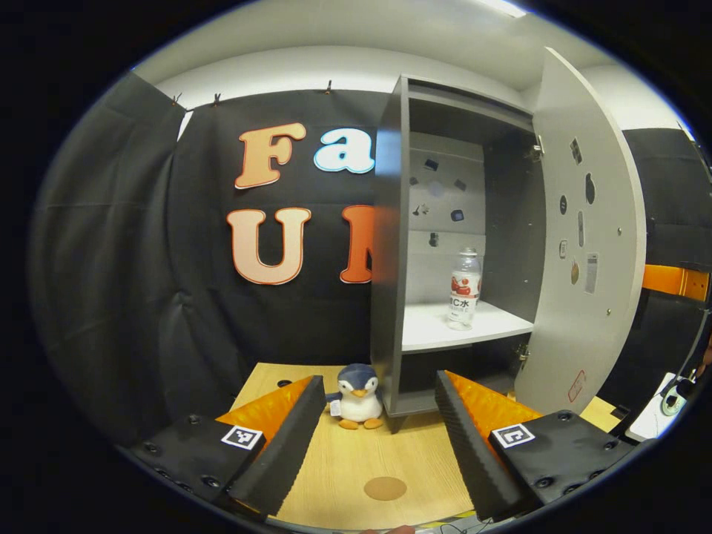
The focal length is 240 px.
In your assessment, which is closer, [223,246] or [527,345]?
[527,345]

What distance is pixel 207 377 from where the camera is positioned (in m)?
0.78

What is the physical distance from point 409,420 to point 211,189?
3.823 feet

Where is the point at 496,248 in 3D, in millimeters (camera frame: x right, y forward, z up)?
(431, 638, 66)

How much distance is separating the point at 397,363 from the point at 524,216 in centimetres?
52.2

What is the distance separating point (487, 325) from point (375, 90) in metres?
1.20

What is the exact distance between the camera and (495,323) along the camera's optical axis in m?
0.48

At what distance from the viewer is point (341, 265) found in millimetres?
842

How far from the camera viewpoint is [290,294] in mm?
848

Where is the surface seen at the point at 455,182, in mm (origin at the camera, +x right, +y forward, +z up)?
(318, 684, 316)

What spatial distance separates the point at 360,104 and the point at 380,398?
4.147 feet

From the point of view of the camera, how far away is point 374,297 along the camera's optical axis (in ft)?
2.21

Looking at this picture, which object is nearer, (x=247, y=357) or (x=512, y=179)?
(x=512, y=179)

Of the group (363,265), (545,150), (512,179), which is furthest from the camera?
(363,265)

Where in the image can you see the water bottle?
(464,290)

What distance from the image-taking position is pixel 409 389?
510 mm

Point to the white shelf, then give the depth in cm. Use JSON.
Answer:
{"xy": [432, 329], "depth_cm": 47.6}

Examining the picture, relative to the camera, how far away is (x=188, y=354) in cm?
72.4

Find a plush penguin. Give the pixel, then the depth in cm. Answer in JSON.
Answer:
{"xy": [358, 387], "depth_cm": 49.0}

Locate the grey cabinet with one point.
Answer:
(388,245)

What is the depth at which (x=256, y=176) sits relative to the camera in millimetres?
811

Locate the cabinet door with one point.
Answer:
[584, 245]

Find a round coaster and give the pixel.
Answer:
[384, 488]
